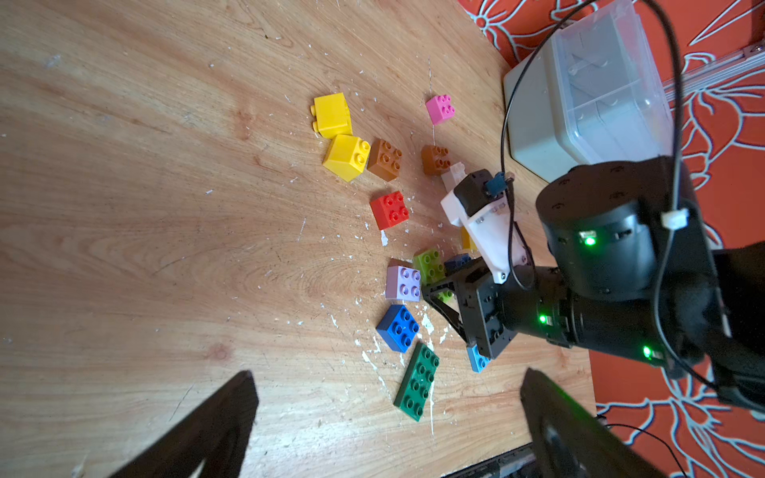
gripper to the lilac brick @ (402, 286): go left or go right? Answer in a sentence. I'm going with right.
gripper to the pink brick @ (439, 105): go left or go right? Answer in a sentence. I'm going with right.
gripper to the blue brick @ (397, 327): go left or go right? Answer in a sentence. I'm going with right.
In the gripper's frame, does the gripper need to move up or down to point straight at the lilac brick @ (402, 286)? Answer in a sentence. You'd move down.
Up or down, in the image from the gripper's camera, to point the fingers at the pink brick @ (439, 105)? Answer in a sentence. Go up.
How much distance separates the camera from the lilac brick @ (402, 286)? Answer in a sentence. Its depth is about 28.3 centimeters.
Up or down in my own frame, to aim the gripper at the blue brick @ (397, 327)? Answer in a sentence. You'd move down.
